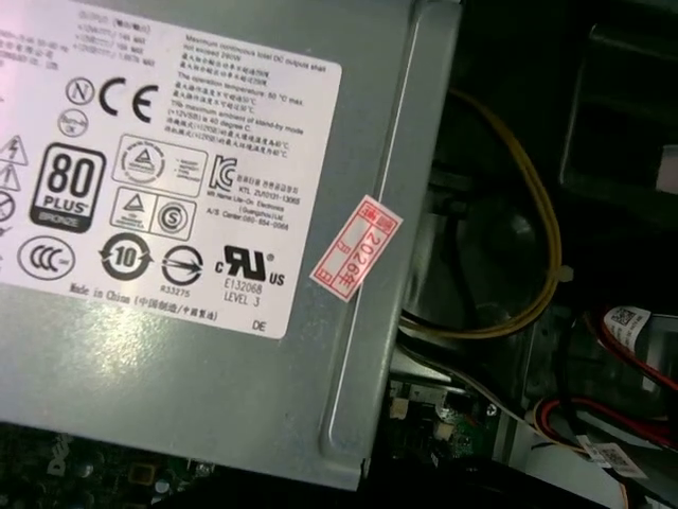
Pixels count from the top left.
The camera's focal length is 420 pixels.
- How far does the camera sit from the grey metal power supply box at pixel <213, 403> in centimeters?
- 6.1 centimeters
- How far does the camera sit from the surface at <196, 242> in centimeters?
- 6.1 centimeters
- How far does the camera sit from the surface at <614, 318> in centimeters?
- 15.6 centimeters
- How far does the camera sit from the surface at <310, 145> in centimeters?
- 6.3 centimeters
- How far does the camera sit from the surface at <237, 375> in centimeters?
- 6.1 centimeters
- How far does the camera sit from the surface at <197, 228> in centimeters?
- 6.2 centimeters
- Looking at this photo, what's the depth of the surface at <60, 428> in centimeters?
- 5.9 centimeters
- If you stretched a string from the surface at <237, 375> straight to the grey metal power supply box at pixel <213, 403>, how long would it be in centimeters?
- 0.5 centimeters
